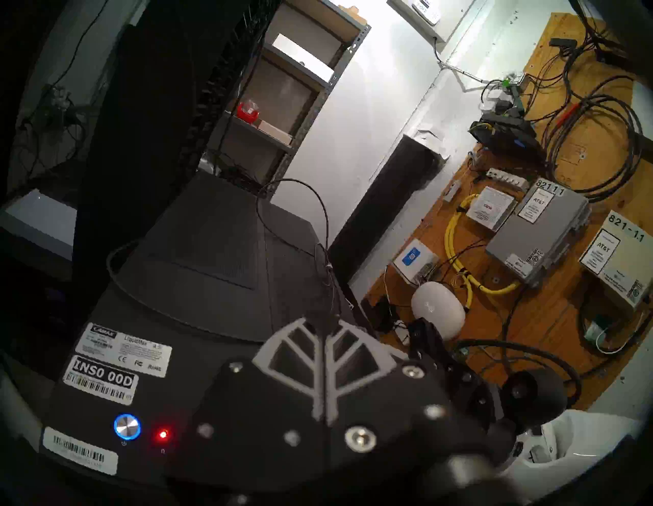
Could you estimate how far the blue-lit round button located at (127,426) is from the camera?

4.9 inches

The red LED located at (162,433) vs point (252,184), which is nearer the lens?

the red LED located at (162,433)

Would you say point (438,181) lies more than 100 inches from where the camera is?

nope

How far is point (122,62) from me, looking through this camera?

10.6 inches

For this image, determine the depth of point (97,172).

13.3 inches

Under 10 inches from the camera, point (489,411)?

yep

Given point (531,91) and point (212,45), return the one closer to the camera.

point (212,45)

